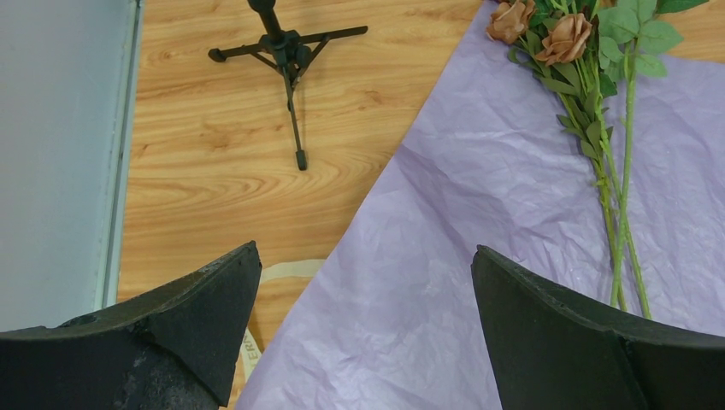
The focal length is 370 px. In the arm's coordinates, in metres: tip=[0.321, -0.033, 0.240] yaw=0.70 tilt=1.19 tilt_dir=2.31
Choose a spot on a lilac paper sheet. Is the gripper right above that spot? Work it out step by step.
Lilac paper sheet: pixel (376, 348)
Spot straight below the gripper: (383, 289)
Gap right in the picture ≈ -0.006 m
Gap up in the picture ≈ -0.047 m
Picture right, in the arm's axes = (cos(yaw), sin(yaw)) = (cos(0.70), sin(0.70)) = (0.765, 0.644)
Picture up, in the arm's axes = (-sin(yaw), cos(yaw)) = (-0.644, 0.765)
Move = gap right * picture right + gap up * picture up = -0.006 * (0.765, 0.644) + (-0.047) * (-0.644, 0.765) = (0.026, -0.040) m
New position = tip + move = (0.321, -0.033) + (0.026, -0.040) = (0.347, -0.073) m
Distance to move = sqrt(0.026^2 + (-0.040)^2) = 0.048 m
Lined up (within 0.02 m)? 0.048 >= 0.02, so no
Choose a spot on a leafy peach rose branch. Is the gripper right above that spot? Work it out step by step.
Leafy peach rose branch: pixel (582, 40)
Spot straight below the gripper: (383, 289)
Gap right in the picture ≈ 0.189 m
Gap up in the picture ≈ 0.227 m
Picture right, in the arm's axes = (cos(yaw), sin(yaw)) = (cos(0.70), sin(0.70)) = (0.765, 0.644)
Picture up, in the arm's axes = (-sin(yaw), cos(yaw)) = (-0.644, 0.765)
Move = gap right * picture right + gap up * picture up = 0.189 * (0.765, 0.644) + 0.227 * (-0.644, 0.765) = (-0.002, 0.295) m
New position = tip + move = (0.321, -0.033) + (-0.002, 0.295) = (0.319, 0.262) m
Distance to move = sqrt((-0.002)^2 + 0.295^2) = 0.295 m
Lined up (within 0.02 m)? 0.295 >= 0.02, so no
